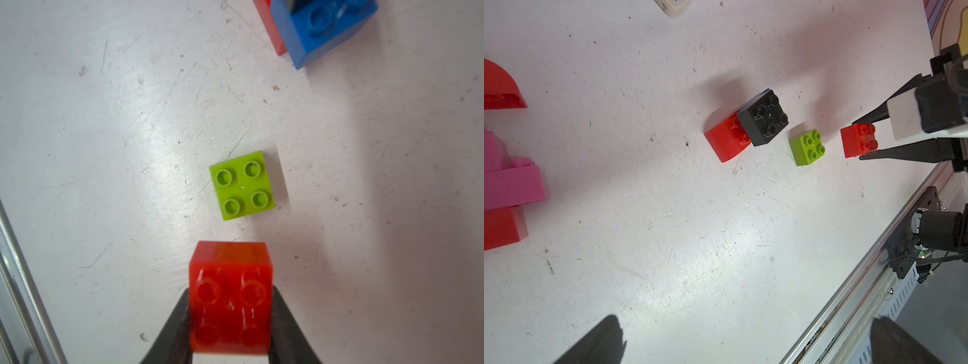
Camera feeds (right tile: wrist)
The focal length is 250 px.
What's the camera's distance to the curved red brick at 725,143 (cm)? Just the number.
23.5
What's the camera's distance to the black brick at 763,122 (cm)? Just the number.
21.3
alignment move for the curved red brick at 725,143 (cm)? Just the number. Positive means right and down.
[-1.6, -1.6]
Find the left/right offset of the black brick at 763,122 relative to the tips of the gripper. Use cm. Just the number. Positive means right.
1.8
To point my fingers straight at the black brick at 763,122, up or down in my image?
up
